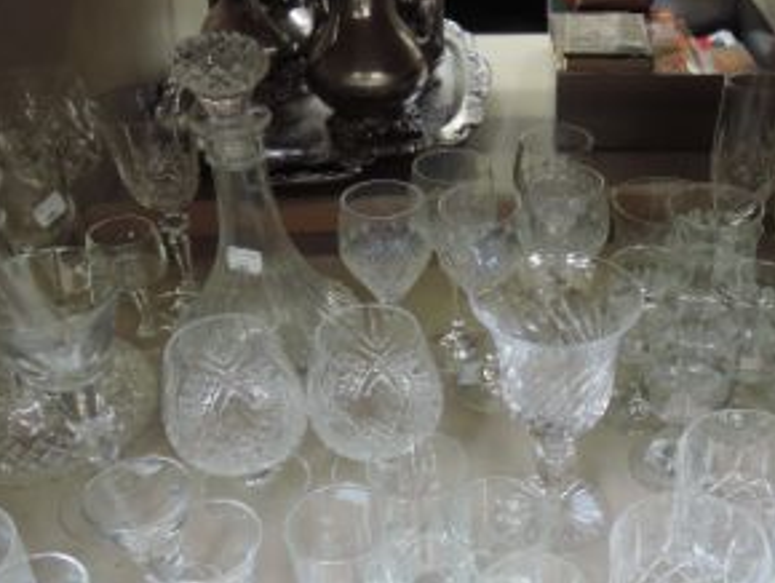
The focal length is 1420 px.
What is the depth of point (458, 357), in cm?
103.0
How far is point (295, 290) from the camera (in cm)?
99.2
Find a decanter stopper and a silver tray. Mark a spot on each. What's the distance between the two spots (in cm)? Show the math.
Decanter stopper: at (220, 70), depth ≈ 87.7 cm
Silver tray: at (415, 132), depth ≈ 116.7 cm
Gap across the image ≈ 9.9 cm
Depth gap = 116.7 − 87.7 = 29.0 cm
Total distance = √(gap across the image² + depth gap²) = √(9.9² + 29.0²) = 30.6 cm
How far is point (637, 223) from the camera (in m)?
1.01
